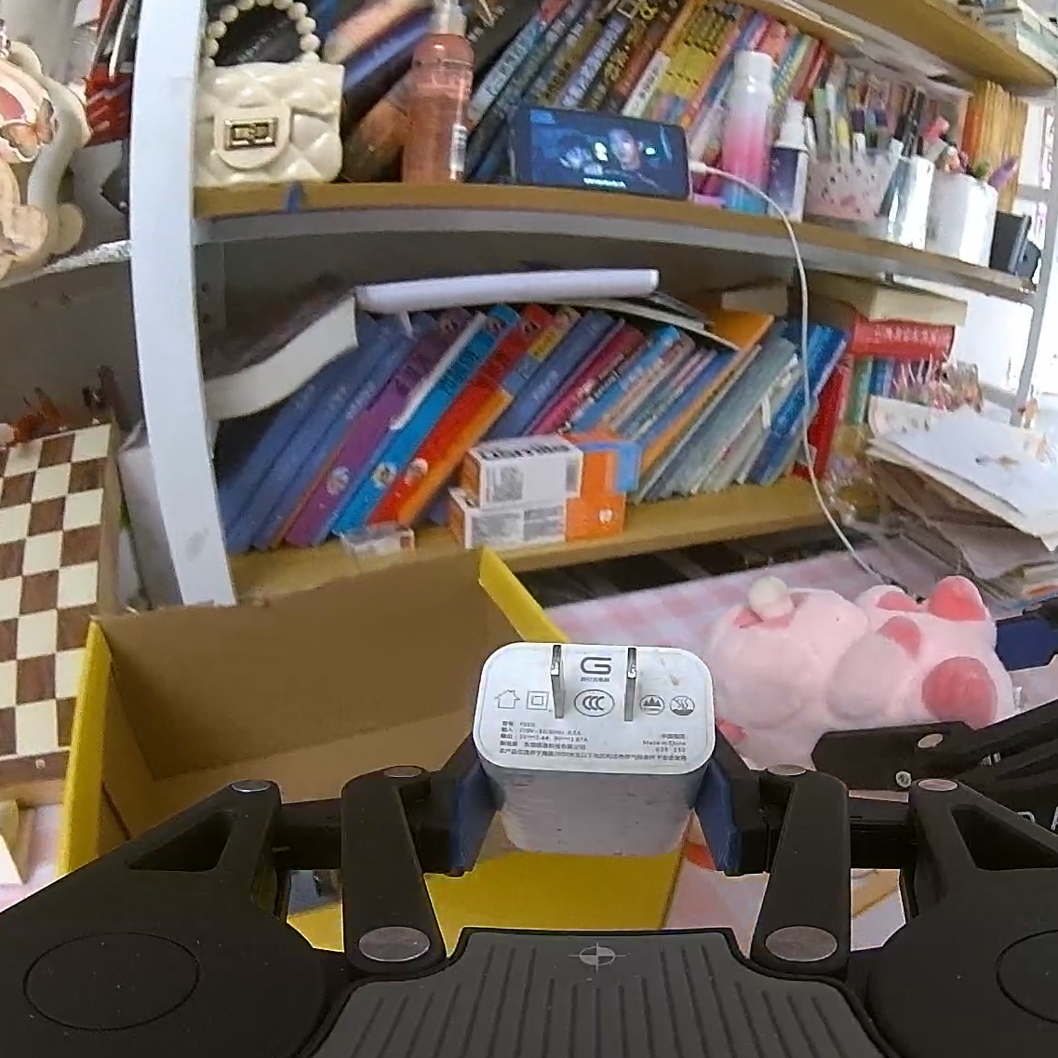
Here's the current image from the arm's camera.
the box at (539, 470) max extent: 98 millimetres
required jaw opening for the box at (539, 470): 55 millimetres
closer to viewer the chessboard vs the pink plush toy at (808, 662): the pink plush toy
